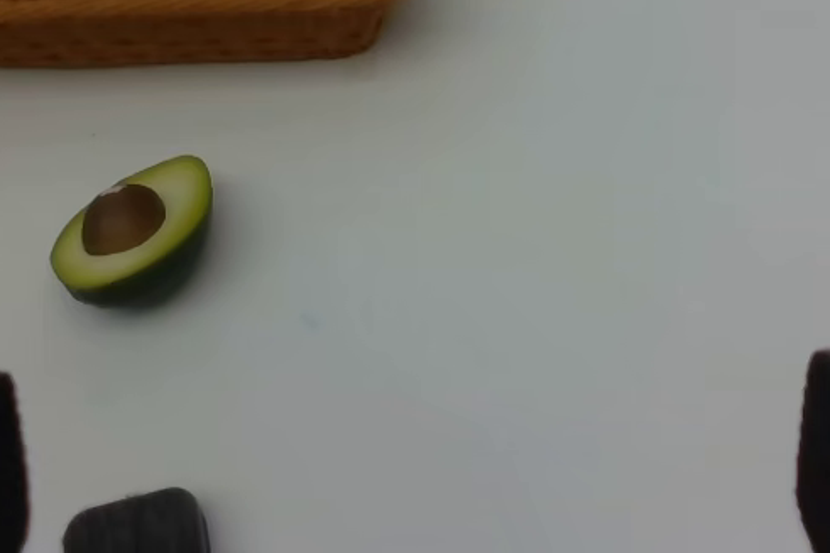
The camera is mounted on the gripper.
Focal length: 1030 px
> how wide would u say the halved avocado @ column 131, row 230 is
roughly 5.3 centimetres
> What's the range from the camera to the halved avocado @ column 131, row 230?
roughly 43.7 centimetres
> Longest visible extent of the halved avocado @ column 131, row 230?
roughly 7.7 centimetres
